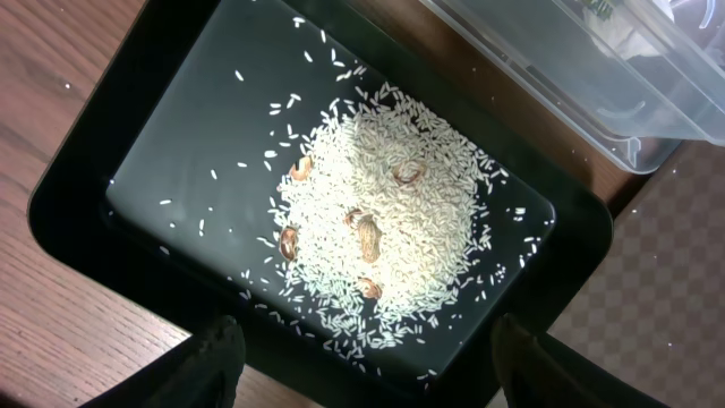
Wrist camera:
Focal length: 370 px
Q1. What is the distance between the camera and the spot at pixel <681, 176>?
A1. ~24.5 cm.

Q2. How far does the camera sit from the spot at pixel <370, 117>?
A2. ~22.1 cm.

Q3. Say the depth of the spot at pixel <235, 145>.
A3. ~21.7 cm.

